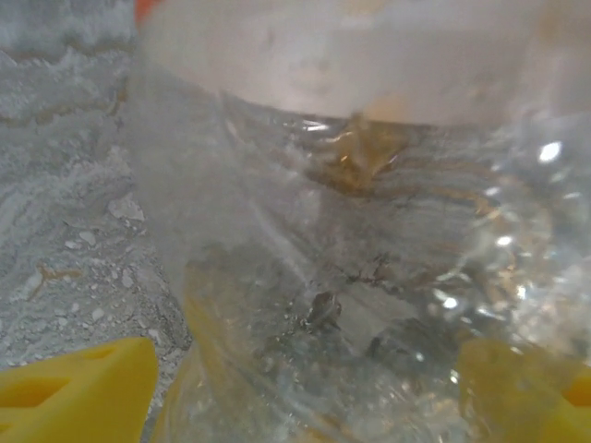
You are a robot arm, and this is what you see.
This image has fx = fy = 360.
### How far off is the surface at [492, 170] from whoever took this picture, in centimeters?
about 9.1 cm

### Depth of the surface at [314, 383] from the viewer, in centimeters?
about 10.5 cm

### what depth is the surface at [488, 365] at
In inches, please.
about 3.2 in

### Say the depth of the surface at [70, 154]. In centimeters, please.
about 10.5 cm

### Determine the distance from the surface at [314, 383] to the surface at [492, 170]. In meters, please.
about 0.076 m

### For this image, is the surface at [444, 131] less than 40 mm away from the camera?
no

